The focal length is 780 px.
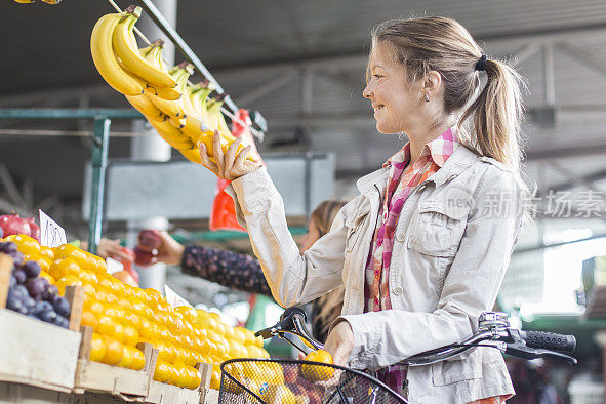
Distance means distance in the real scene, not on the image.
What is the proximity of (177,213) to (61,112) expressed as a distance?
1.49 meters

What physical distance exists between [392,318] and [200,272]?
2272mm

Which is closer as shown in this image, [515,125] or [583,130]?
[515,125]

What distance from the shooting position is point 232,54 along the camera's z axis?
30.3 ft

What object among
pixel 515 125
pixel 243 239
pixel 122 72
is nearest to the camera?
pixel 515 125

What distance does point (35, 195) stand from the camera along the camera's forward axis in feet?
48.0

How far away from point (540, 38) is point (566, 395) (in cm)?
835

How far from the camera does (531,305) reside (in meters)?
20.6

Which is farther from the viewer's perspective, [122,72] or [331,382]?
[122,72]

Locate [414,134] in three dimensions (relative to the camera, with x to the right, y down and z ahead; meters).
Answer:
(0.28, -0.17, 1.96)

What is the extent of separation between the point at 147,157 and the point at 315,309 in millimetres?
2812

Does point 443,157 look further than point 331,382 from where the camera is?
Yes

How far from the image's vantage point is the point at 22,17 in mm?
7889

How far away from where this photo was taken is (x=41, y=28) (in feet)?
26.8

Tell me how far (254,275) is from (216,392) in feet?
5.28

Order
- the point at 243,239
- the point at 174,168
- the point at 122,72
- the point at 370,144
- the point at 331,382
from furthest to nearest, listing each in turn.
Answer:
the point at 370,144, the point at 243,239, the point at 174,168, the point at 122,72, the point at 331,382

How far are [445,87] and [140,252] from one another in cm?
210

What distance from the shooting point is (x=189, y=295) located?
20.9m

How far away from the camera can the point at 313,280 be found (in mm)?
2004

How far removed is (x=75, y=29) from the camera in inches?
324

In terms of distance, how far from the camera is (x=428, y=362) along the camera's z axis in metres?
1.56

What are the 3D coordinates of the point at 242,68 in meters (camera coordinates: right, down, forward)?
(-0.74, -1.63, 9.54)

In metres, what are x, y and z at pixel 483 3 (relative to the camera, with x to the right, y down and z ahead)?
(1.88, -2.07, 8.30)
